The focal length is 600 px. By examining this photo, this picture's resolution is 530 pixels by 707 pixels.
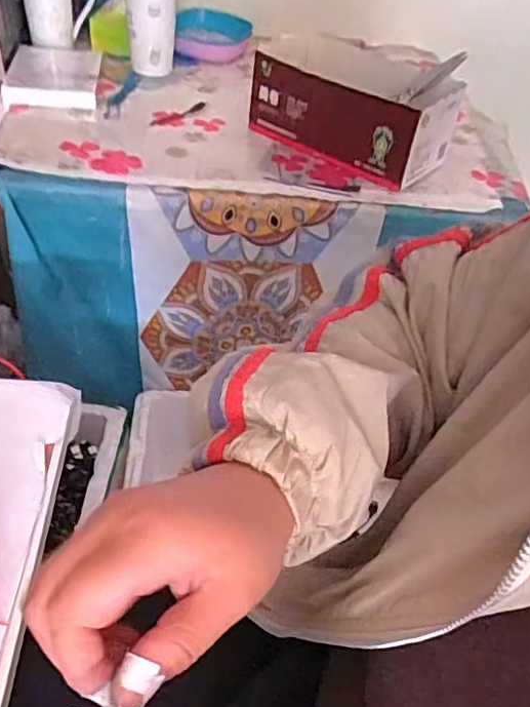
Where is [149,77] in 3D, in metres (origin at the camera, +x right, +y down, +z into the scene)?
(-0.182, -0.396, 1.041)

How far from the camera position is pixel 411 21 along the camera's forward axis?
1.462m

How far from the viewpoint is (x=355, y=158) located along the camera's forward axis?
2.834 ft

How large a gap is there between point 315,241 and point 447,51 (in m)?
0.937

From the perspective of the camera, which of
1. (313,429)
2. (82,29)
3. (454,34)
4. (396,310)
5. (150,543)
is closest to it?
(150,543)

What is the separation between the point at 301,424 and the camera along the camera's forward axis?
0.888 ft

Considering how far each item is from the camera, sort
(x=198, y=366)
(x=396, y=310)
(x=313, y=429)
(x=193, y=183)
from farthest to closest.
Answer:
1. (x=198, y=366)
2. (x=193, y=183)
3. (x=396, y=310)
4. (x=313, y=429)

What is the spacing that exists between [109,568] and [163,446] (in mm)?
778

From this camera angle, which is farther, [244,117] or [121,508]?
[244,117]

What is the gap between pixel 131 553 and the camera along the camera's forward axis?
0.201m

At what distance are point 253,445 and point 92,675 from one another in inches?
4.56

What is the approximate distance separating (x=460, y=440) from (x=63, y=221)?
639 mm

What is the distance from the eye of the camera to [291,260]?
0.854 metres

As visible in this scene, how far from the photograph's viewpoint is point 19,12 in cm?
102.5

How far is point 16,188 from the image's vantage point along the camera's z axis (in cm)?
76.6

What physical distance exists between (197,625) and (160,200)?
2.126ft

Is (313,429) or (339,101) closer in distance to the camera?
(313,429)

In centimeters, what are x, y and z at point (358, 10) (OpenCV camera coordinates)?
(17.7, -63.8, 140.0)

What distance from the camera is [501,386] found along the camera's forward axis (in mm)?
285

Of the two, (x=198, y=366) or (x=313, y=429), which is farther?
(x=198, y=366)

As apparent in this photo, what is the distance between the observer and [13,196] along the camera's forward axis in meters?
0.773

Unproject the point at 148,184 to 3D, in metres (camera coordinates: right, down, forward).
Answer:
(-0.145, -0.190, 0.798)
